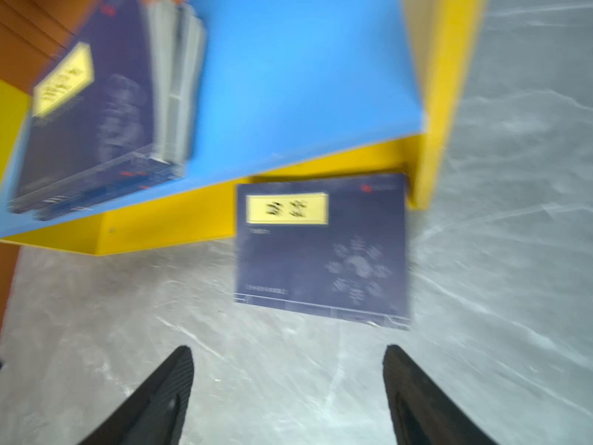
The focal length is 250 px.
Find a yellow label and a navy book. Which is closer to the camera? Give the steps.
Yellow label: pixel (66, 81), depth ≈ 22.1 cm
Navy book: pixel (321, 238), depth ≈ 25.7 cm
Comparison: 22.1 < 25.7
Closer to the camera: yellow label
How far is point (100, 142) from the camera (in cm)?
18.4
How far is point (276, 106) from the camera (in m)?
0.17
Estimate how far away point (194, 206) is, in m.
0.36
